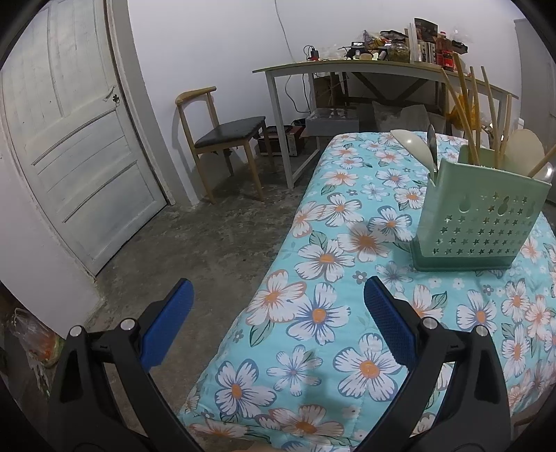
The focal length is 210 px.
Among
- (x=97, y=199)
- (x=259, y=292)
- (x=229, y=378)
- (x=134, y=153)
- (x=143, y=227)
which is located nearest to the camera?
(x=229, y=378)

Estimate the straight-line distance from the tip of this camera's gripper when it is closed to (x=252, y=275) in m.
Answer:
0.777

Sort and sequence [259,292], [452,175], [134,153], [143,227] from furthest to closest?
[143,227] > [134,153] > [259,292] > [452,175]

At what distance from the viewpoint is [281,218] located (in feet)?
3.689

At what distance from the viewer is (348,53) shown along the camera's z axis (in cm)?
98.4

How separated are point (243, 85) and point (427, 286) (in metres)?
1.773

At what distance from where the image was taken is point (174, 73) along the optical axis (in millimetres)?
938

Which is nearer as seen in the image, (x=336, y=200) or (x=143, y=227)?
(x=336, y=200)

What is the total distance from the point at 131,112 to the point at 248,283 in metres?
1.242

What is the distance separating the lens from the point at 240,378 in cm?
16.6

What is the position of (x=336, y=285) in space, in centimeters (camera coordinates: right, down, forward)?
(6.4, 7.2, 22.6)

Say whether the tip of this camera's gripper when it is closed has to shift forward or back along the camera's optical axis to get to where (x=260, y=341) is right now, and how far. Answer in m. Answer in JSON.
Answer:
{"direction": "forward", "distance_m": 0.061}

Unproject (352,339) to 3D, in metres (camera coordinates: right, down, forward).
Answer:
(0.071, 0.115, 0.175)

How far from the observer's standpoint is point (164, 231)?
120.8cm

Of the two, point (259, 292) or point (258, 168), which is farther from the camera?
point (258, 168)

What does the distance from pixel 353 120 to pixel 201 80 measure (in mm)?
994

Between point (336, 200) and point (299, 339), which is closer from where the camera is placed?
point (299, 339)

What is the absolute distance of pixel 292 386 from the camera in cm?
15.2

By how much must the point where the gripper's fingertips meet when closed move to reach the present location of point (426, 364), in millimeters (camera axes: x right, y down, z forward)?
(47, 11, -87)

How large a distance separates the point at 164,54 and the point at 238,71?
2.217ft

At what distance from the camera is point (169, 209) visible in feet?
4.607

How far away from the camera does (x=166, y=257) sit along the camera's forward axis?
3.365 feet

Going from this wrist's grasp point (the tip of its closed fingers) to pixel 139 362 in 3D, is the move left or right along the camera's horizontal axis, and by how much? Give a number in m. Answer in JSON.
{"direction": "left", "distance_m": 0.044}

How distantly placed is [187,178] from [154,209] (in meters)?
0.374

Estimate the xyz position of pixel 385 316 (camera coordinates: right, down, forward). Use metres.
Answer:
(0.050, 0.045, 0.084)

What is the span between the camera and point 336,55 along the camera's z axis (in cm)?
107.3

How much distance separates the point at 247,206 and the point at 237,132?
1.420 ft
